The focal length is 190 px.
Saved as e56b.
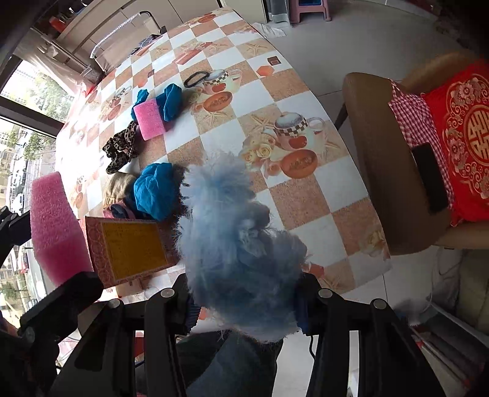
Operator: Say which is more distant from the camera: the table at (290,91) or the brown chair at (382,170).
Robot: the brown chair
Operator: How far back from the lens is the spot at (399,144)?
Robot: about 30.4 cm
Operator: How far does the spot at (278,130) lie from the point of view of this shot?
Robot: about 25.5 cm
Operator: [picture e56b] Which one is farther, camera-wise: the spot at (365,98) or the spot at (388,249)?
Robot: the spot at (365,98)
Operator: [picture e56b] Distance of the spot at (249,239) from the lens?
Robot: about 7.0 cm
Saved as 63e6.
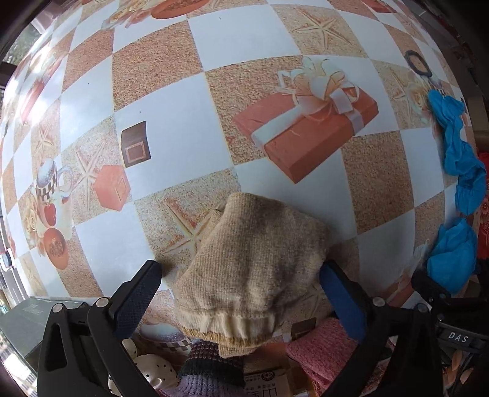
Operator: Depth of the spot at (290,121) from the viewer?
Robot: about 10.0 cm
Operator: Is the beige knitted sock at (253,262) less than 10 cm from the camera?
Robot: yes
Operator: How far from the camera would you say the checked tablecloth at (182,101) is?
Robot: about 9.8 cm
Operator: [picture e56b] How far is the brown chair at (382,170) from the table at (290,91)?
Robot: about 25.0 cm
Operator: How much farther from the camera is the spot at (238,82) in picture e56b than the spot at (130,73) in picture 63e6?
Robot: 18.3 cm
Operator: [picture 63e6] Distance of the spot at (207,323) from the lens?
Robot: about 7.6 cm
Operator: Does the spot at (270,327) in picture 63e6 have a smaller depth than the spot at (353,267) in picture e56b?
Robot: yes
